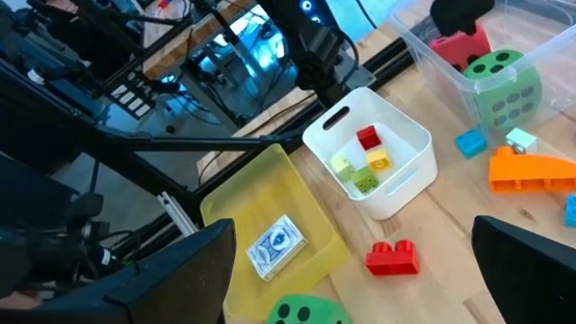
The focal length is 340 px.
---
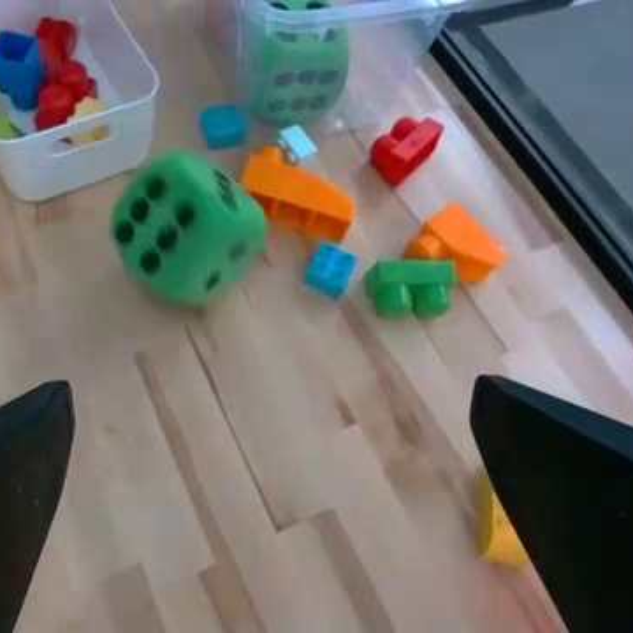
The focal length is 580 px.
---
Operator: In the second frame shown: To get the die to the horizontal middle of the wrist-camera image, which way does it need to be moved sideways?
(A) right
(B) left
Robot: A
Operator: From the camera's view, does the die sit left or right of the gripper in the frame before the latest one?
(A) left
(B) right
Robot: B
